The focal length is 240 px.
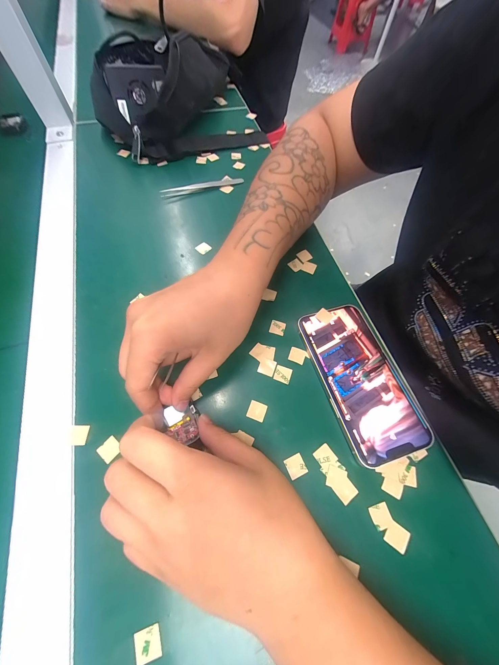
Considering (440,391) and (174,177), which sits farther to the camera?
(174,177)

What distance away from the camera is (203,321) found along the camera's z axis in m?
0.17

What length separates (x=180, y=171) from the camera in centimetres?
36.9

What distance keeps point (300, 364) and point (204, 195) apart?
27.1cm

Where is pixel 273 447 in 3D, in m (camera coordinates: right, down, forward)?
(0.020, 0.096, 0.205)

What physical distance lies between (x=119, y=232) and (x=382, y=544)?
41.2 cm

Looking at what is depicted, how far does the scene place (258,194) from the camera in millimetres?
230

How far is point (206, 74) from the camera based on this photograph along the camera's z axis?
1.367ft

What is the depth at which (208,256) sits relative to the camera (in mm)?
295

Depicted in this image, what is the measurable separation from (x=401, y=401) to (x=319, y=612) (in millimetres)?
160

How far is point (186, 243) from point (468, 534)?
0.38 metres

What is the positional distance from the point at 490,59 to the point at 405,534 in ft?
1.10

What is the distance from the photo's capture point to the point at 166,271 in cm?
28.7

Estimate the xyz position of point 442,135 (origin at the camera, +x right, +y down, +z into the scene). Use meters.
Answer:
(0.154, -0.157, 0.195)

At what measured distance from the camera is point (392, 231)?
1.37 metres

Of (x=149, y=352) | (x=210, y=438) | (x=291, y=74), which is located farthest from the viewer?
(x=291, y=74)

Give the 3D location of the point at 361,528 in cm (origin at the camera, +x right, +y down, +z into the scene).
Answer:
(8.4, 14.7, 18.4)

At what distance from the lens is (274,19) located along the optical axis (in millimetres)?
656

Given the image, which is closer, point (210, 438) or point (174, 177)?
point (210, 438)

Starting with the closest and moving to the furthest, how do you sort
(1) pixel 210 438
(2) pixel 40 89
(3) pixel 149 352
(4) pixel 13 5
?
(3) pixel 149 352
(1) pixel 210 438
(4) pixel 13 5
(2) pixel 40 89

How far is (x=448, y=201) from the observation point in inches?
7.82

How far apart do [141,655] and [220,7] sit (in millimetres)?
1056

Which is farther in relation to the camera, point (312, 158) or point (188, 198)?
point (188, 198)
